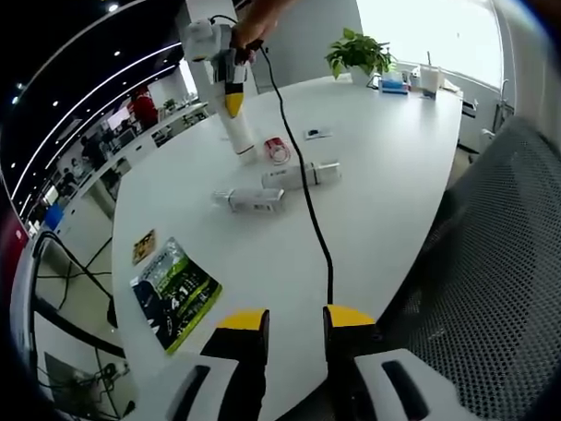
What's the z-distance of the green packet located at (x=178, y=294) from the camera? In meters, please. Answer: It's about 0.209 meters away.
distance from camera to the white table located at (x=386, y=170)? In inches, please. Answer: Maybe 11.3 inches.
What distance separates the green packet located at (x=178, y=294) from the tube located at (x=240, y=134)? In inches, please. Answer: Just about 11.8 inches.
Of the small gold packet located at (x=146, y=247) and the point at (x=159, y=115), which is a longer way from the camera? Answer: The point at (x=159, y=115) is deeper.
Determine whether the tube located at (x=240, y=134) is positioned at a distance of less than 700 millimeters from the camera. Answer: Yes.
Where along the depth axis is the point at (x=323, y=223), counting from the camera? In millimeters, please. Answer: Maybe 238 millimeters.
